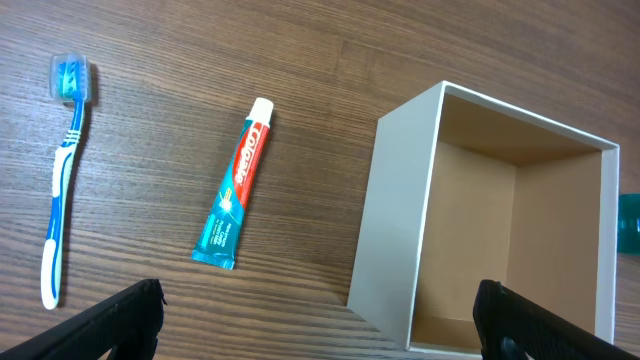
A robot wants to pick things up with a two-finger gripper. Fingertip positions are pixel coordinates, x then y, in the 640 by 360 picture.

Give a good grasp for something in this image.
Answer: [[211, 172], [263, 188]]

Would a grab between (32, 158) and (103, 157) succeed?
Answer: Yes

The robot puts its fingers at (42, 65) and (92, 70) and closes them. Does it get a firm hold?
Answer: No

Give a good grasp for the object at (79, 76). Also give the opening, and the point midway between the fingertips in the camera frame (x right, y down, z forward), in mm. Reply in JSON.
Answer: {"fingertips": [[40, 173], [91, 172]], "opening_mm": 33, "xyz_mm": [-192, -6, 242]}

